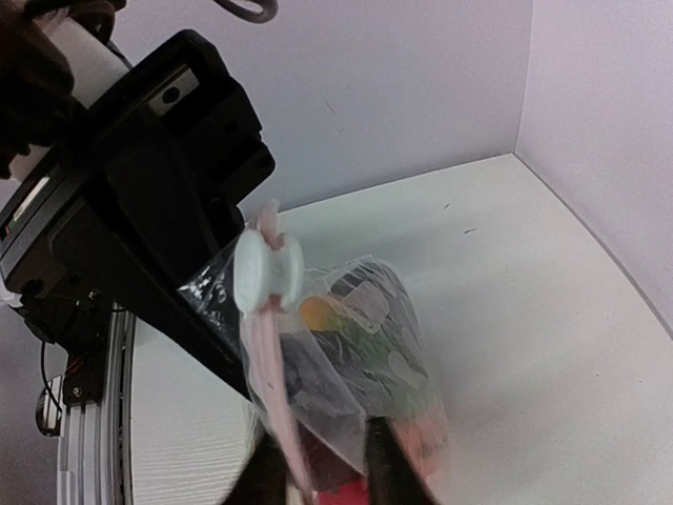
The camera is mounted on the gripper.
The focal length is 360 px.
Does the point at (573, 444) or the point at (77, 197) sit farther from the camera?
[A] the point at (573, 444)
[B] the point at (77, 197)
[A] the point at (573, 444)
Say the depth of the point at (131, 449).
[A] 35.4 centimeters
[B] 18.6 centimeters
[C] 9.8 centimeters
[A] 35.4 centimeters
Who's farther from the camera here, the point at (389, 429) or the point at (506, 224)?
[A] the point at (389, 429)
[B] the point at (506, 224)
[B] the point at (506, 224)
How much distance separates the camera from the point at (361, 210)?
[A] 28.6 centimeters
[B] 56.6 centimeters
[B] 56.6 centimeters
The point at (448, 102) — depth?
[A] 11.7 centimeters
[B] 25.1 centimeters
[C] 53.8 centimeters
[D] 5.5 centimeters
[C] 53.8 centimeters
